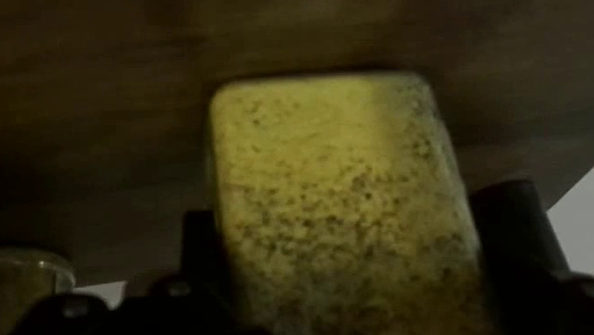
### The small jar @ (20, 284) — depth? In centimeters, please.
21.9 cm.

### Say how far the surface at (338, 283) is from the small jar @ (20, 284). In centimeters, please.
13.1 cm.

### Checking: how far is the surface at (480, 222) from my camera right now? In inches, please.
10.1 in.

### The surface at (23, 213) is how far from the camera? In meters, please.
0.202 m.

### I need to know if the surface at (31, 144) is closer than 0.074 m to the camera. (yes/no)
No.

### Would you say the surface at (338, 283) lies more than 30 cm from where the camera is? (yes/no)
No.

